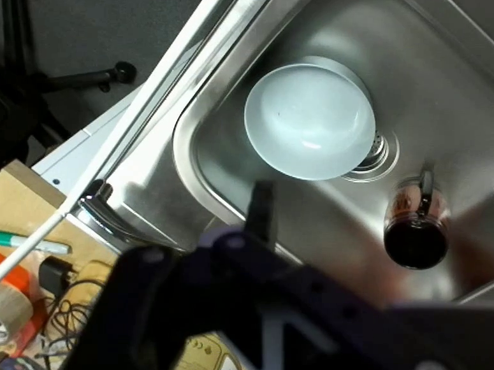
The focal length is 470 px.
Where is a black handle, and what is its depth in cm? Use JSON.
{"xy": [426, 190], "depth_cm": 67.4}
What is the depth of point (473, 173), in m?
0.688
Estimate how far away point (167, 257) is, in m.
0.109
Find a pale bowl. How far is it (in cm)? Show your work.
Location: (310, 120)
Endpoints: (288, 64), (332, 177)
Size in the image = √((332 - 288)² + (177 - 64)²) = 121 px
Physical size ≈ 17.3 cm
Distance from the camera = focal length × physical size / size in the image = 470 × 17.3 / 121 = 67.2 cm
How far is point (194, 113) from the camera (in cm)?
55.7
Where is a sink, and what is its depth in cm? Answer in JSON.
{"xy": [442, 72], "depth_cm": 62.3}
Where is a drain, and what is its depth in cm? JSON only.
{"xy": [380, 150], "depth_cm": 70.0}
